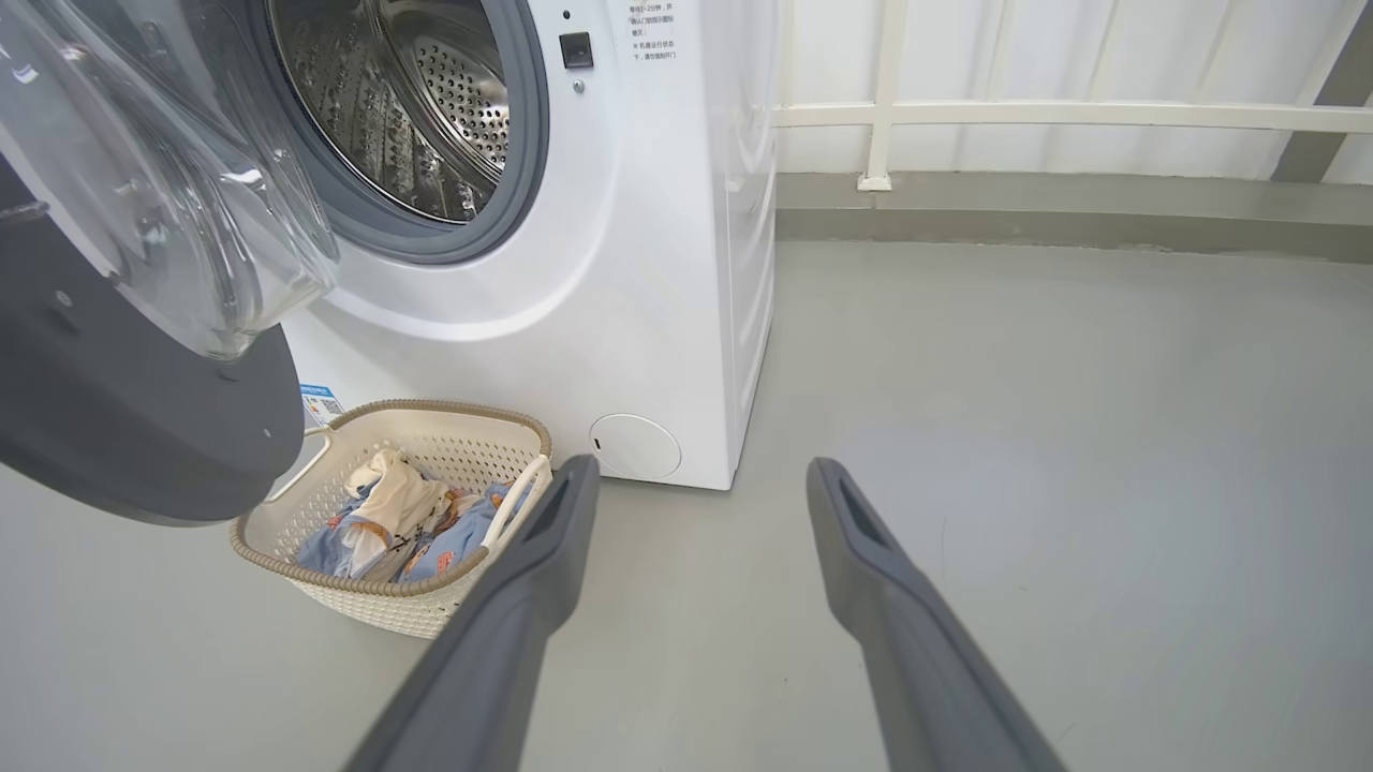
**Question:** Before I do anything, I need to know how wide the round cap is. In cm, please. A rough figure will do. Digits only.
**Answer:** 10

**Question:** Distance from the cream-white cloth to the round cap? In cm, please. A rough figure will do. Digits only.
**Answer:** 25

